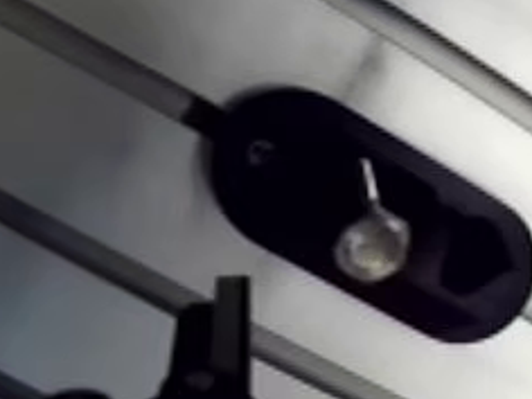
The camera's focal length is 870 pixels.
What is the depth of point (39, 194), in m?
0.24
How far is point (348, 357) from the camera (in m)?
0.26
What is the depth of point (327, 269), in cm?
23.9
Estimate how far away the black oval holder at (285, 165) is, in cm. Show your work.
True span ≈ 4.5 cm
Edge pixels: (326, 282), (405, 143)
Span in pixels = √((405 − 326)² + (282 − 143)²) = 160 px
Depth = focal length × true span / span in pixels = 870 × 4.5 / 160 = 24.5 cm
